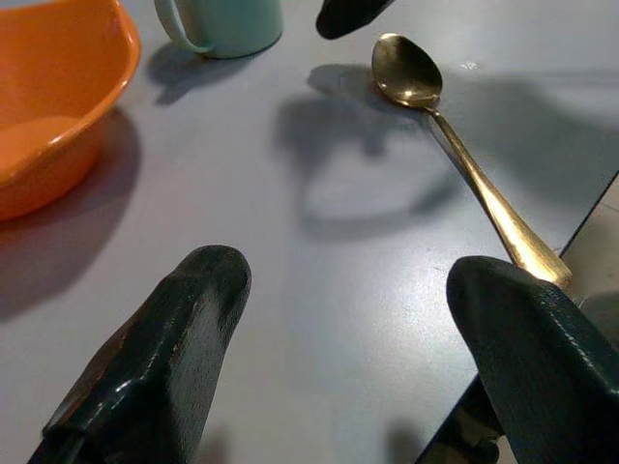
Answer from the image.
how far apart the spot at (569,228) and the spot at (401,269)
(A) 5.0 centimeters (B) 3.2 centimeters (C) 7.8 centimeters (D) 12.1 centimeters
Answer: C
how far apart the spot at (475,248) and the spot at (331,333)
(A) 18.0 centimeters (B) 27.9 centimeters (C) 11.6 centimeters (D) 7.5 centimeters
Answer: D
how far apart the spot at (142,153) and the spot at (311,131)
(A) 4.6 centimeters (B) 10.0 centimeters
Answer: B
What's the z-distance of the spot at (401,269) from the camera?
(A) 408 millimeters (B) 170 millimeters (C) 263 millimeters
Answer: B
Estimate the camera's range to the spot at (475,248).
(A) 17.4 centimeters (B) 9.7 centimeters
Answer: A
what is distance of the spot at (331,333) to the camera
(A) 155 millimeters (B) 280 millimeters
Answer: A
